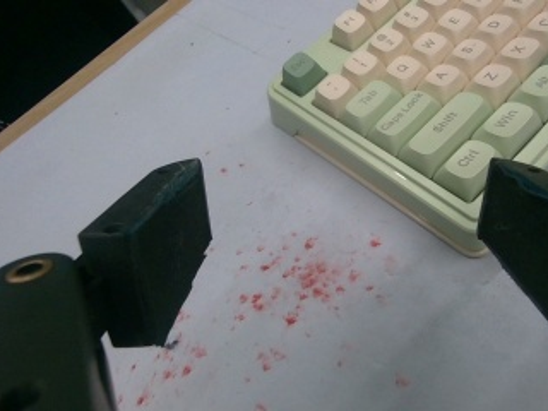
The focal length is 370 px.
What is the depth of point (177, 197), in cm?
8.6
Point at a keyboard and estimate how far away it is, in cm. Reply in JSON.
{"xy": [439, 84], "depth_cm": 16.4}
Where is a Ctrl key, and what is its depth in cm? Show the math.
Location: (459, 175)
Endpoints: (452, 192), (484, 144)
Size in the image = sqrt((484 - 452)^2 + (192 - 144)^2) = 58 px
True size ≈ 2.2 cm
Distance = focal length * true size / size in the image = 370 * 2.2 / 58 = 14.0 cm
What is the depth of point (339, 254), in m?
0.171
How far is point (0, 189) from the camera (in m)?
0.303
